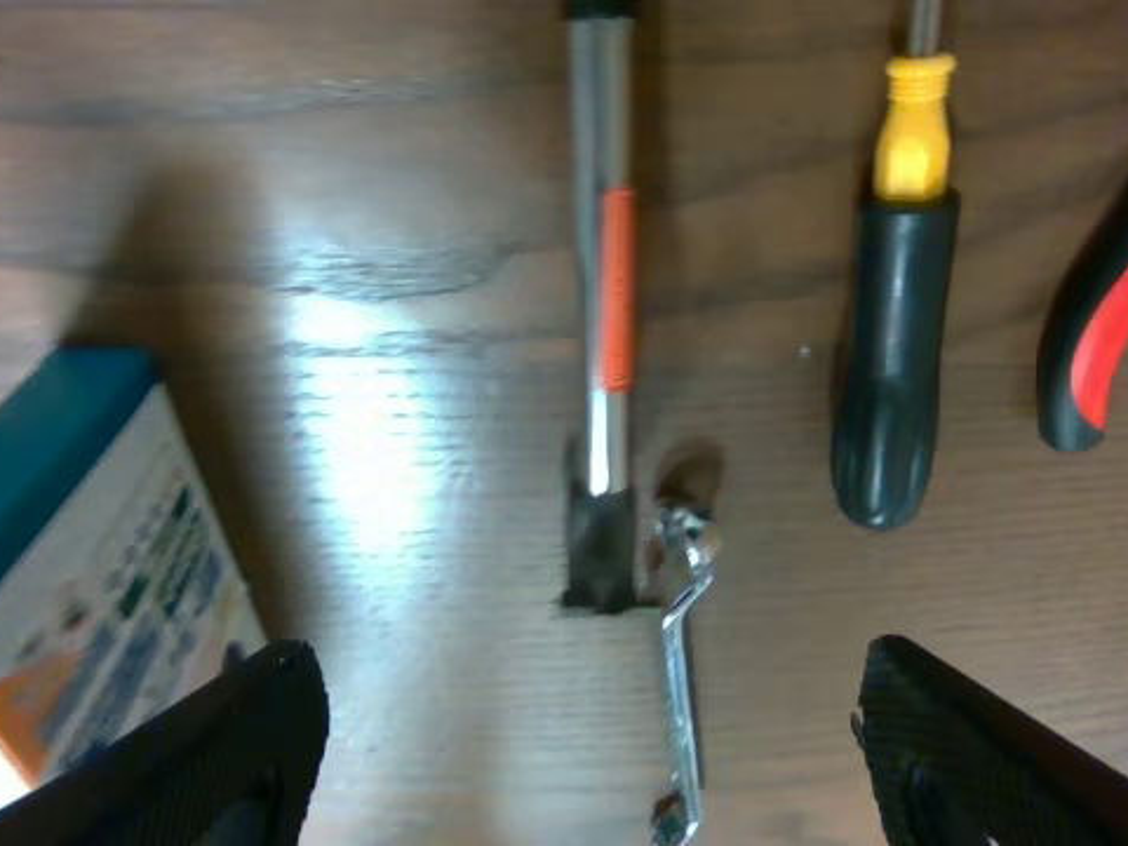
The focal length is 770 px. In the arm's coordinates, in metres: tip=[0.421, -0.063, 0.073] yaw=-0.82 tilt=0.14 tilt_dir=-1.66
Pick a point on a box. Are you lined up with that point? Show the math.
Box: at (45, 602)
Going straight down, the gripper lands at: (544, 383)
Offset right in the image ≈ -0.080 m
Offset up in the image ≈ -0.007 m
Image right, in the arm's axes = (cos(yaw), sin(yaw)) = (cos(-0.82), sin(-0.82)) = (0.682, -0.731)
Image up, in the arm's axes = (-sin(yaw), cos(yaw)) = (0.731, 0.682)
Move = offset right · image right + offset up · image up = -0.080 · (0.682, -0.731) + (-0.007) · (0.731, 0.682) = (-0.060, 0.054) m
New position = tip + move = (0.421, -0.063) + (-0.060, 0.054) = (0.361, -0.009) m
Length of the move = √((-0.060)² + 0.054²) = 0.081 m
Lined up (within 0.02 m)? 0.081 ≥ 0.02, so no
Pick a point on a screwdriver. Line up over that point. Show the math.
Screwdriver: at (910, 207)
Going straight down, the gripper lands at: (544, 383)
Offset right in the image ≈ 0.066 m
Offset up in the image ≈ 0.042 m
Image right, in the arm's axes = (cos(yaw), sin(yaw)) = (cos(-0.82), sin(-0.82)) = (0.682, -0.731)
Image up, in the arm's axes = (-sin(yaw), cos(yaw)) = (0.731, 0.682)
Move = offset right · image right + offset up · image up = 0.066 · (0.682, -0.731) + 0.042 · (0.731, 0.682) = (0.076, -0.020) m
New position = tip + move = (0.421, -0.063) + (0.076, -0.020) = (0.497, -0.083) m
Length of the move = √(0.076² + (-0.020)²) = 0.079 m
Lined up already (within 0.02 m)? 0.079 ≥ 0.02, so no
